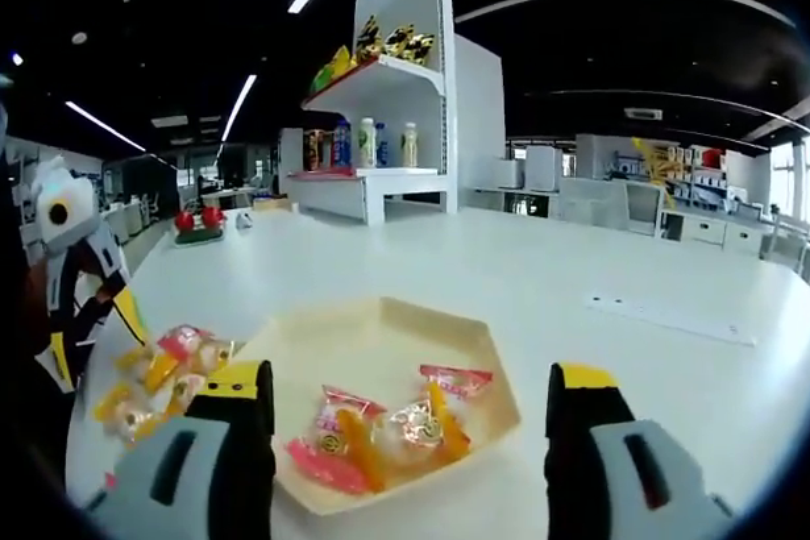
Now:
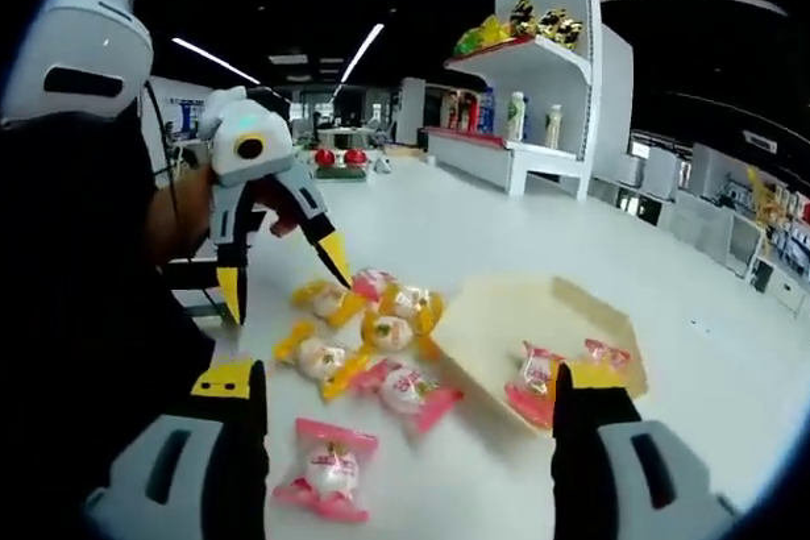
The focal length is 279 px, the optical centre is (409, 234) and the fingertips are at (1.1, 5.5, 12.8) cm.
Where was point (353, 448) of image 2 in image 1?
out of view
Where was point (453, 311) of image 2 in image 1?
[236, 361]
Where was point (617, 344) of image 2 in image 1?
[472, 363]
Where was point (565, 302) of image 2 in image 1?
[398, 325]
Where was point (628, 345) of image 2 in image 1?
[489, 361]
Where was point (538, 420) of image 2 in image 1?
[337, 487]
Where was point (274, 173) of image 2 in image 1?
[85, 236]
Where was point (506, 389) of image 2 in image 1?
[291, 449]
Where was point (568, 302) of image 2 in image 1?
[401, 324]
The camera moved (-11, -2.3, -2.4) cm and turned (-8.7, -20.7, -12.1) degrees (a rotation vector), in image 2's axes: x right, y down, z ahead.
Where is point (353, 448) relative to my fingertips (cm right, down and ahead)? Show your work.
Same point in image 1: out of view, so can't triangulate
Depth by eye: about 12.4 cm
Right of the camera: about -3.3 cm
Down from the camera: about 12.5 cm
Offset = (right, down, depth) - fingertips = (-3.3, 12.5, 12.4) - (1.1, 5.5, 12.8) = (-4.4, 7.0, -0.4) cm
Between the fingers? no
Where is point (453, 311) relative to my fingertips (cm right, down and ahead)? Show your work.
Same point in image 1: (236, 361)
Lens distortion: too large to triangulate
Depth by eye: about 23.8 cm
Right of the camera: about 3.9 cm
Down from the camera: about 6.8 cm
Offset = (right, down, depth) - fingertips = (3.9, 6.8, 23.8) - (1.1, 5.5, 12.8) = (2.8, 1.3, 11.0) cm
Between the fingers? no
